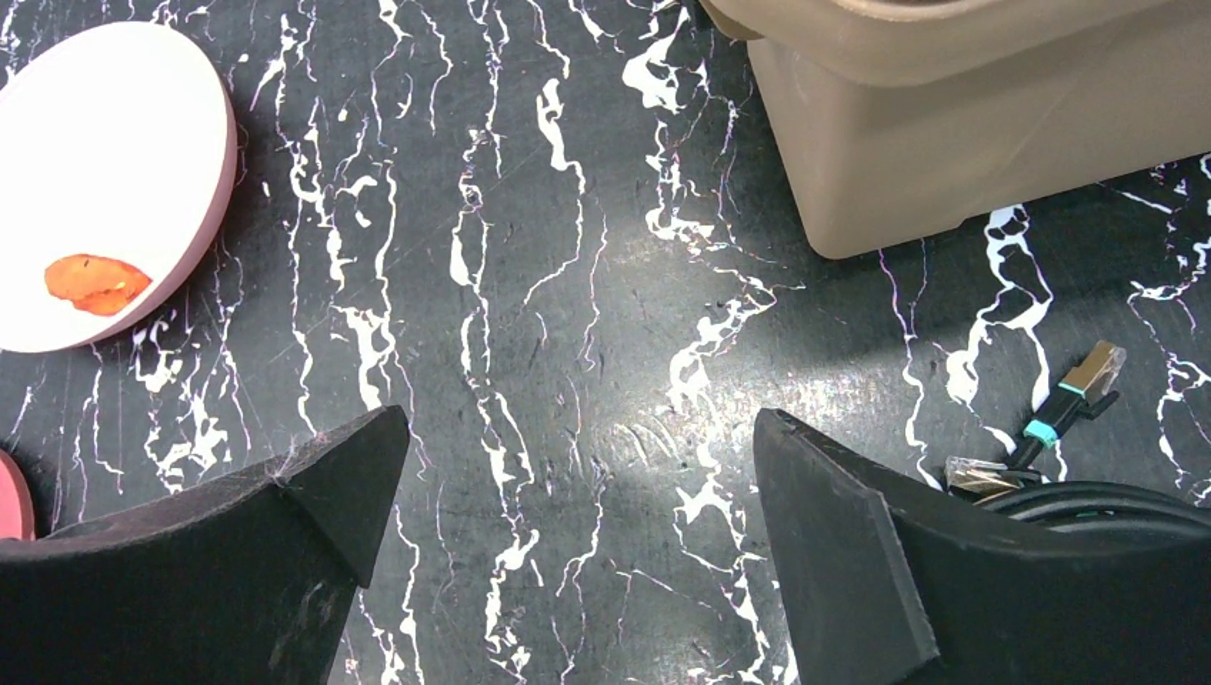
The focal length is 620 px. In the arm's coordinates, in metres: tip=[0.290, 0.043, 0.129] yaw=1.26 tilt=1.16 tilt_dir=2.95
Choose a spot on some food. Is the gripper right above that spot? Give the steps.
Food: pixel (94, 281)
Going straight down, the gripper lands at: (659, 462)
Error right in the image ≈ -0.301 m
Error up in the image ≈ 0.103 m
Image right, in the arm's axes = (cos(yaw), sin(yaw)) = (cos(1.26), sin(1.26)) = (0.306, 0.952)
Image up, in the arm's axes = (-sin(yaw), cos(yaw)) = (-0.952, 0.306)
Move = error right × image right + error up × image up = -0.301 × (0.306, 0.952) + 0.103 × (-0.952, 0.306) = (-0.190, -0.255) m
New position = tip + move = (0.290, 0.043) + (-0.190, -0.255) = (0.100, -0.212) m
Length of the move = √((-0.190)² + (-0.255)²) = 0.318 m
Lined up (within 0.02 m)? 0.318 ≥ 0.02, so no
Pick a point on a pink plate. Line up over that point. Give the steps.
Pink plate: pixel (114, 107)
Going straight down, the gripper lands at: (659, 462)
Error right in the image ≈ -0.324 m
Error up in the image ≈ 0.221 m
Image right, in the arm's axes = (cos(yaw), sin(yaw)) = (cos(1.26), sin(1.26)) = (0.306, 0.952)
Image up, in the arm's axes = (-sin(yaw), cos(yaw)) = (-0.952, 0.306)
Move = error right × image right + error up × image up = -0.324 × (0.306, 0.952) + 0.221 × (-0.952, 0.306) = (-0.310, -0.241) m
New position = tip + move = (0.290, 0.043) + (-0.310, -0.241) = (-0.020, -0.198) m
Length of the move = √((-0.310)² + (-0.241)²) = 0.393 m
Lined up already (within 0.02 m)? 0.393 ≥ 0.02, so no
